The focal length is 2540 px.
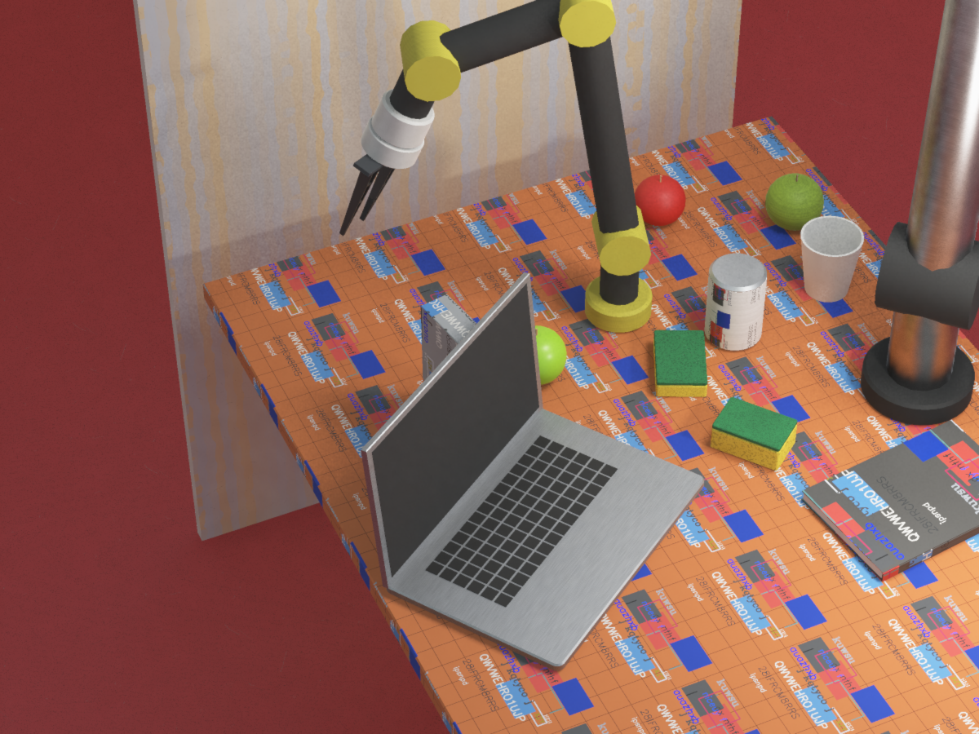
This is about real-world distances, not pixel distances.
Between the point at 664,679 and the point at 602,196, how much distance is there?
640 mm

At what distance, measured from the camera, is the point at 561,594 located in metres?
2.962

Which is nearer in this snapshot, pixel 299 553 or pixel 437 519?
pixel 437 519

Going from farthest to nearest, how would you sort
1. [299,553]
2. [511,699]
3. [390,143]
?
[299,553] → [390,143] → [511,699]

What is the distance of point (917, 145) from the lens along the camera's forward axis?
4.589 m

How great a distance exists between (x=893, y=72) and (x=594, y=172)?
5.725 feet

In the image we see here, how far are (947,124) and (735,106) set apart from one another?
1.756 metres

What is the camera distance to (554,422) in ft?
10.400

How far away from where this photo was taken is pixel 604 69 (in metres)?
3.035

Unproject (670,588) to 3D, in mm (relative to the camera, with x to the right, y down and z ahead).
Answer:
(212, 260, 2984)

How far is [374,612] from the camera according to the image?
3781mm

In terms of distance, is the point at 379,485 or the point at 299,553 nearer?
the point at 379,485

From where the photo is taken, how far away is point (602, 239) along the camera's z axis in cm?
321.9

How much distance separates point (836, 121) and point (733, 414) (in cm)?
162.1

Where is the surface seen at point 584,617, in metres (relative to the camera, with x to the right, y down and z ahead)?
(0.110, 0.290, 2.936)

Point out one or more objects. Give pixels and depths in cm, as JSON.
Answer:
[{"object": "can", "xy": [735, 302], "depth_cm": 321.9}, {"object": "sponge", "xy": [754, 433], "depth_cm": 311.5}]

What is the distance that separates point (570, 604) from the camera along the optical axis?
9.680 ft

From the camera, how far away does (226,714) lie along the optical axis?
3642 mm
